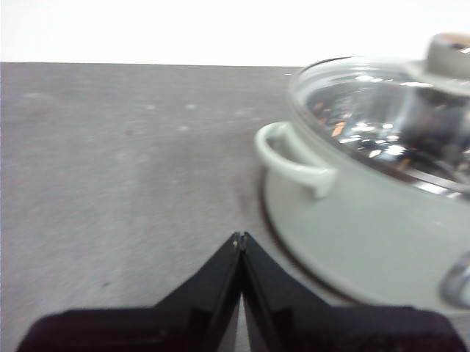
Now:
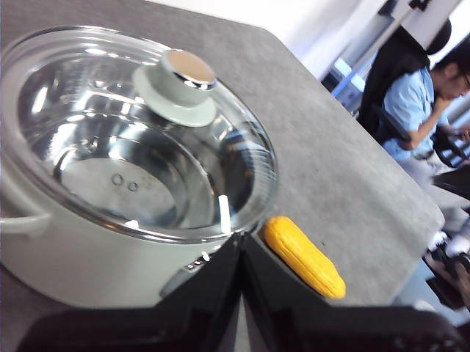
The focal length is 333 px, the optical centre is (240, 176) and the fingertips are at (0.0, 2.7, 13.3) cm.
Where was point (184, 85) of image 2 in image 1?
[461, 53]
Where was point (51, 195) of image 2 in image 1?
[338, 146]
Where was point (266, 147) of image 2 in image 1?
out of view
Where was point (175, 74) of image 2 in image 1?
[451, 47]
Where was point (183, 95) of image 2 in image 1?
[459, 65]
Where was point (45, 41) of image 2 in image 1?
[320, 72]
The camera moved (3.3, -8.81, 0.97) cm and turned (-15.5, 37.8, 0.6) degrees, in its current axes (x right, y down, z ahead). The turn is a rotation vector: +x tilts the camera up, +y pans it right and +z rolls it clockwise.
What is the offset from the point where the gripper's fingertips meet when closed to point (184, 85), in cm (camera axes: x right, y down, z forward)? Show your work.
Same point in image 1: (461, 53)
Lens distortion: small
Without the rotation = (461, 53) rotated by (15.5, -37.8, -0.6) degrees = (223, -32)
Parallax in y = -32 - 85 = -117 px
Pixels from centre = -32 - 176 = -208 px
Depth = (focal length * move down - pixels from centre * move ahead) / parallax = (333 * (-8.81) - (-208) * 0.97) / (-117) = (-2933.73 - (-201.76)) / (-117) = -2731.97 / (-117) = 23.4 cm
Right of the camera = (x - centre x) * depth / focal length = (184 - 240) * 23.4 / 333 = -3.9 cm
Down from the camera = (y - centre y) * depth / focal length = (85 - 176) * 23.4 / 333 = -6.4 cm
Offset = (right, down, depth) - fingertips = (-3.9, -6.4, 23.4) - (0.0, 2.7, 13.3) = (-3.9, -9.1, 10.1) cm
Between the fingers? no
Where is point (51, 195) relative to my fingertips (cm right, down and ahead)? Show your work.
Same point in image 1: (338, 146)
Lens distortion: small
Without the rotation = (338, 146) rotated by (15.5, -37.8, -0.6) degrees = (106, 45)
Parallax in y = 45 - 195 = -150 px
Pixels from centre = 45 - 176 = -131 px
Depth = (focal length * move down - pixels from centre * move ahead) / parallax = (333 * (-8.81) - (-131) * 0.97) / (-150) = (-2933.73 - (-127.07)) / (-150) = -2806.66 / (-150) = 18.7 cm
Right of the camera = (x - centre x) * depth / focal length = (51 - 240) * 18.7 / 333 = -10.6 cm
Down from the camera = (y - centre y) * depth / focal length = (195 - 176) * 18.7 / 333 = 1.1 cm
Offset = (right, down, depth) - fingertips = (-10.6, 1.1, 18.7) - (0.0, 2.7, 13.3) = (-10.6, -1.6, 5.4) cm
Between the fingers? no
